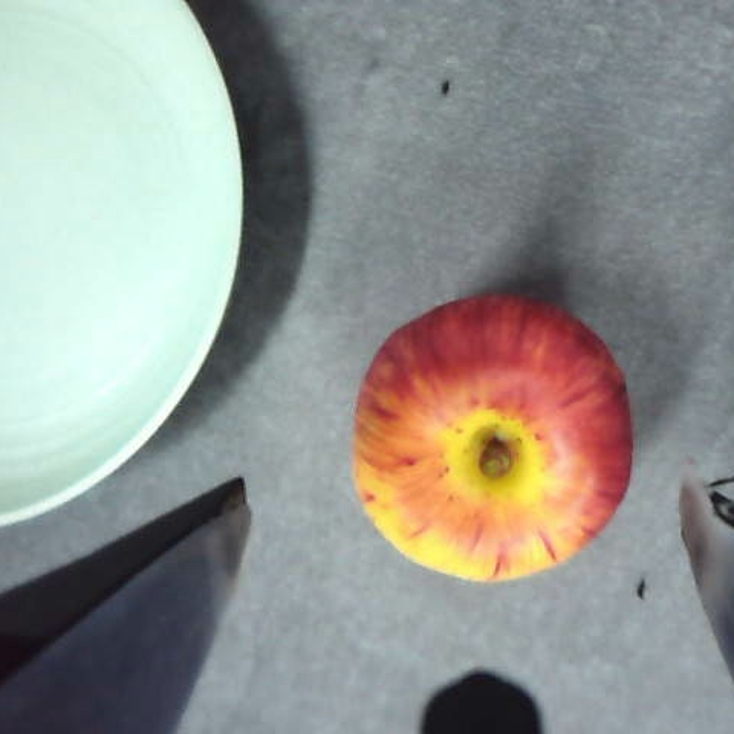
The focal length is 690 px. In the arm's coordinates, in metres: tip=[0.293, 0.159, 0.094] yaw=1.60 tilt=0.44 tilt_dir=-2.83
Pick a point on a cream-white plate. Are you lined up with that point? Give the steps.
Cream-white plate: at (107, 164)
Where the gripper would land: (482, 484)
Error right in the image: about -0.129 m
Error up in the image: about 0.094 m
Image right, in the arm's axes = (cos(yaw), sin(yaw)) = (cos(1.60), sin(1.60)) = (-0.029, 1.000)
Image up, in the arm's axes = (-sin(yaw), cos(yaw)) = (-1.000, -0.029)
Move = error right * image right + error up * image up = -0.129 * (-0.029, 1.000) + 0.094 * (-1.000, -0.029) = (-0.090, -0.132) m
Goal = tip + move = (0.293, 0.159) + (-0.090, -0.132) = (0.203, 0.027) m
Length of the move = sqrt((-0.090)^2 + (-0.132)^2) = 0.160 m
Lined up (within 0.02 m)? 0.160 >= 0.02, so no
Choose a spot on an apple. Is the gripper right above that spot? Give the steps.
Apple: at (494, 431)
Where the gripper would land: (482, 484)
Error right in the image: about 0.003 m
Error up in the image: about 0.012 m
Image right, in the arm's axes = (cos(yaw), sin(yaw)) = (cos(1.60), sin(1.60)) = (-0.029, 1.000)
Image up, in the arm's axes = (-sin(yaw), cos(yaw)) = (-1.000, -0.029)
Move = error right * image right + error up * image up = 0.003 * (-0.029, 1.000) + 0.012 * (-1.000, -0.029) = (-0.012, 0.003) m
Goal = tip + move = (0.293, 0.159) + (-0.012, 0.003) = (0.281, 0.162) m
Length of the move = sqrt((-0.012)^2 + 0.003^2) = 0.012 m
Lined up (within 0.02 m)? 0.012 < 0.02, so yes
